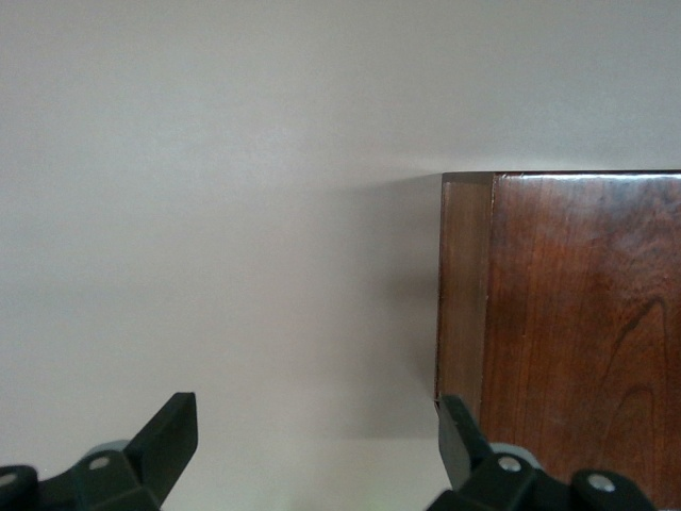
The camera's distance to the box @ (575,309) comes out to 38.0 centimeters.
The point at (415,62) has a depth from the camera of 53.8 centimeters.
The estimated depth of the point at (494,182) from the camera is 36.4 centimeters.
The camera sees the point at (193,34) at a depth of 53.6 centimeters.
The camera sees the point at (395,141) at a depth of 55.8 centimeters.
